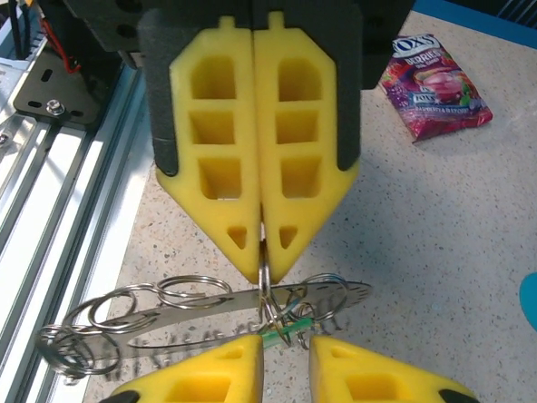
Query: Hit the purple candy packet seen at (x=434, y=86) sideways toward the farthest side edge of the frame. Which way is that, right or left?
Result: Left
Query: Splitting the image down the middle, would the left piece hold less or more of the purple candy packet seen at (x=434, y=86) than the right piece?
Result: Less
